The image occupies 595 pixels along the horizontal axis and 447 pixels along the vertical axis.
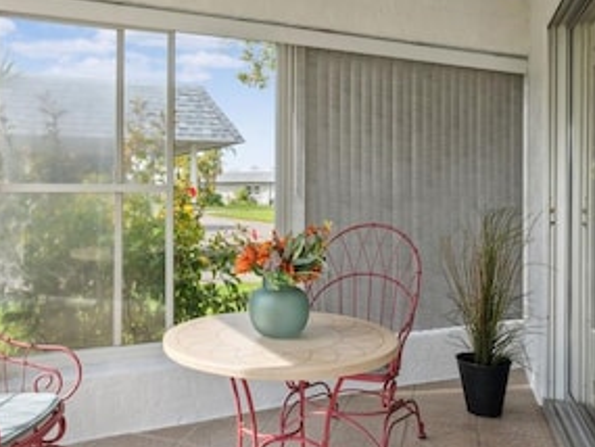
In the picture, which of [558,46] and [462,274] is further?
[462,274]

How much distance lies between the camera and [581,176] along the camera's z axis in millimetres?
3332

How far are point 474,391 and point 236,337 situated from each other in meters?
1.90

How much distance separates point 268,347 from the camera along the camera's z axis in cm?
217

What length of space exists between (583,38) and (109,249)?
2561mm

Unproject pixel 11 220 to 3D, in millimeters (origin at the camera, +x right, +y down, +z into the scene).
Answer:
(-1396, -17, 3037)

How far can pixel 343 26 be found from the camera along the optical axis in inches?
151

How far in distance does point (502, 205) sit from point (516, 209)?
3.8 inches

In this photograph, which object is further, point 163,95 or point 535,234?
point 535,234

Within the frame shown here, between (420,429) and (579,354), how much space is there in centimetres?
87

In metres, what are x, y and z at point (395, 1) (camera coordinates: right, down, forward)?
(0.59, -1.37, 4.01)

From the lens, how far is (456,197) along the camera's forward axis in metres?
4.37

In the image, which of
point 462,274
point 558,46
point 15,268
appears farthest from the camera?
point 462,274

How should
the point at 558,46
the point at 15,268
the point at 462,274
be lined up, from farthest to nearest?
the point at 462,274 → the point at 558,46 → the point at 15,268

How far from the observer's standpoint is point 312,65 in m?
3.82

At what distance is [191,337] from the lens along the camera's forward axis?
229cm

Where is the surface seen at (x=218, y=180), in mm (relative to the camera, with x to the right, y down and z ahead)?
(-461, -248, 3667)

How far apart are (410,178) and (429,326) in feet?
3.18

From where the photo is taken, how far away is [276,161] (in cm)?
382

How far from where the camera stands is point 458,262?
171 inches

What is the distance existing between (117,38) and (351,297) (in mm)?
2002

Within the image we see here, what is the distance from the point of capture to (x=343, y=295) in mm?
3943
